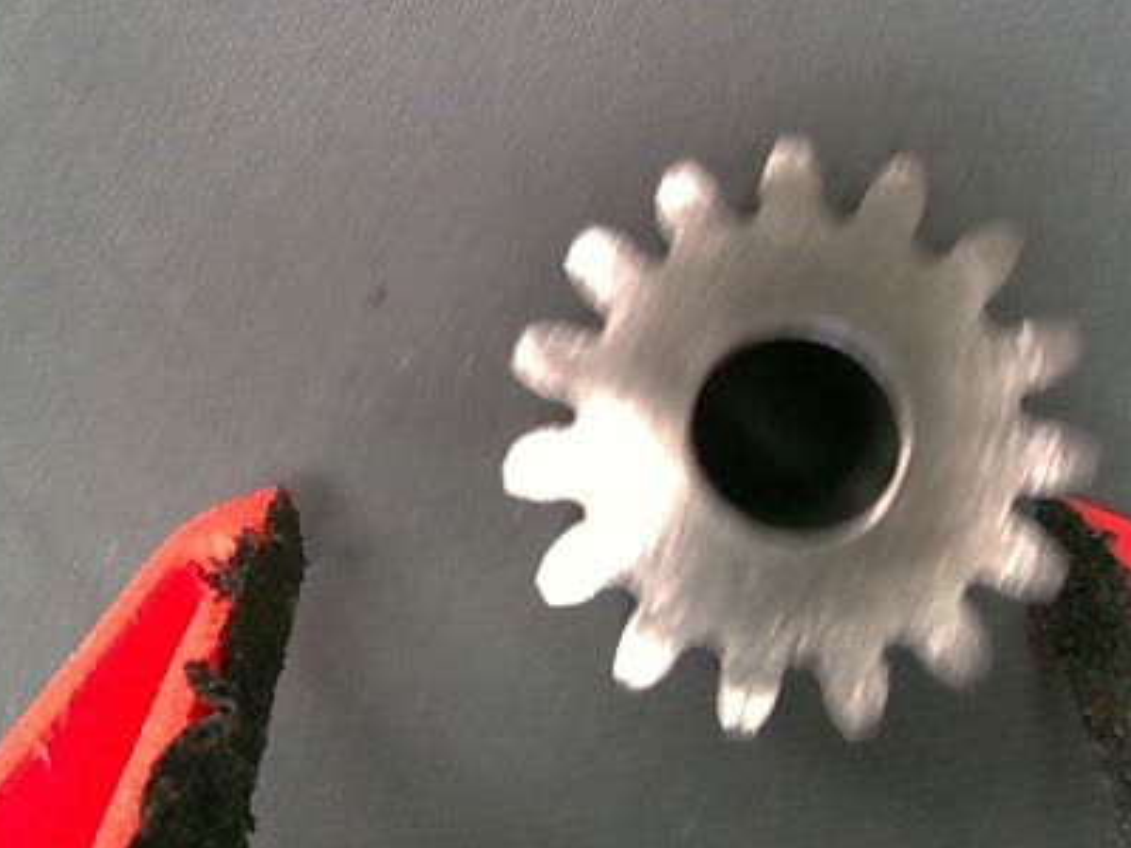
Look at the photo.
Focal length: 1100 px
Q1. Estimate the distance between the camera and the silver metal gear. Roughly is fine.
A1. Close to 9 cm.

